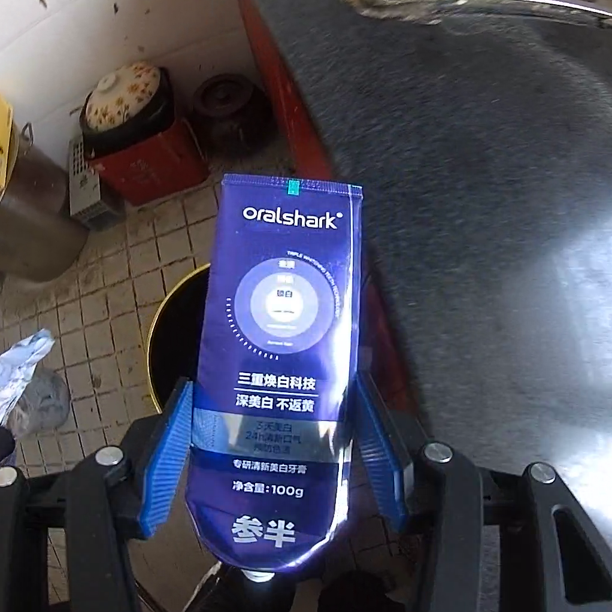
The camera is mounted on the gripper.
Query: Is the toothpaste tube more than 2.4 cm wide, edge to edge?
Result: Yes.
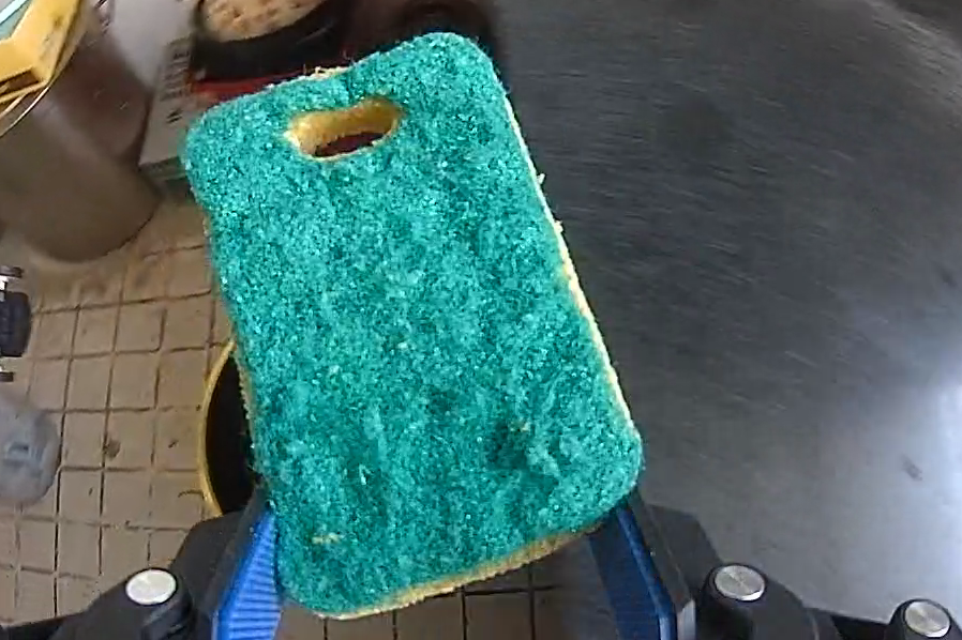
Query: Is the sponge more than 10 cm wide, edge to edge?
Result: No.
